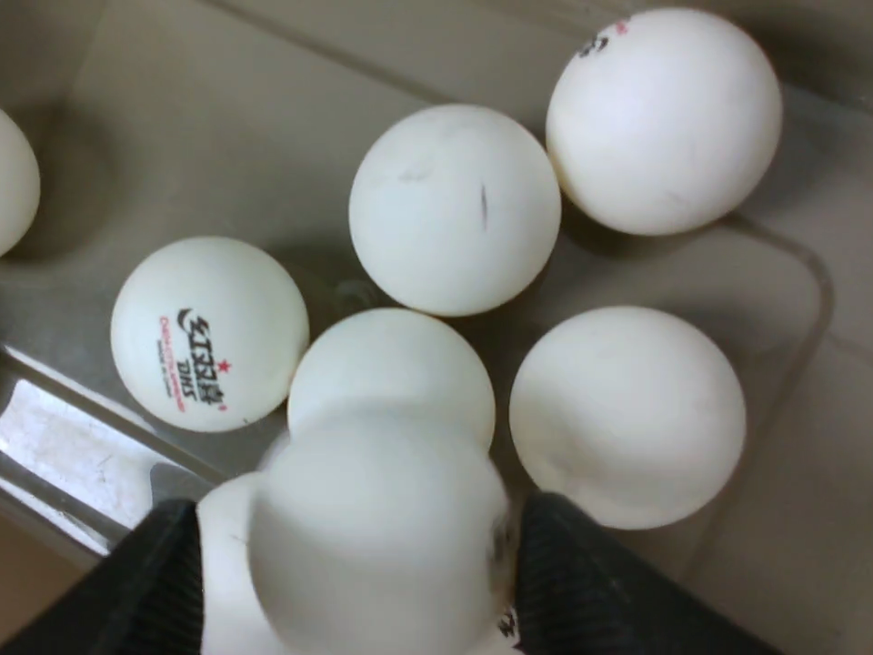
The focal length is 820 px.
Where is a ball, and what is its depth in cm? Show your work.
Position in the image: (454, 212)
Opposite edges: (349, 210), (560, 210)
Size in the image = 560 - 349 = 211 px
Real size ≈ 3.6 cm
Distance from the camera = focal length * real size / size in the image = 820 * 3.6 / 211 = 14.0 cm
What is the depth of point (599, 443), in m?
0.134
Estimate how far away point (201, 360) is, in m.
0.144
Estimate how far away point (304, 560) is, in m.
0.100
